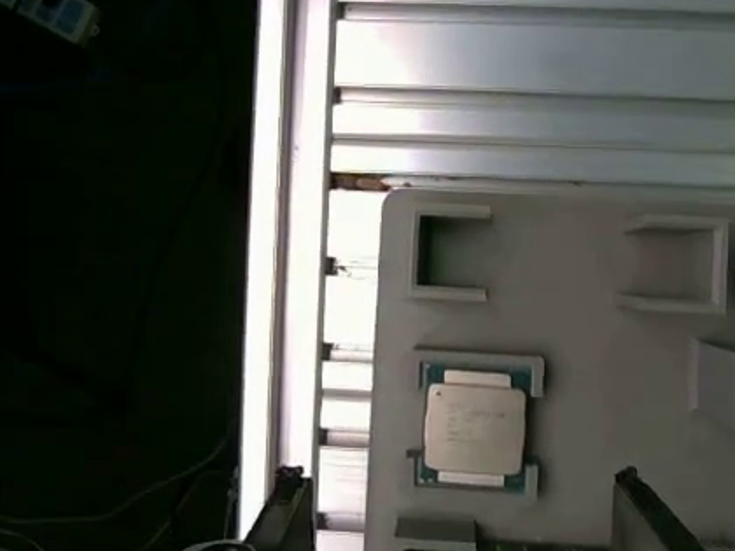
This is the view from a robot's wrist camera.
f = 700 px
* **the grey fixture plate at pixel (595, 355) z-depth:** 0.304 m
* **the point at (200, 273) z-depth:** 1.181 m
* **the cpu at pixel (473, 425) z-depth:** 0.300 m
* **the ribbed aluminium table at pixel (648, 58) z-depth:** 0.305 m
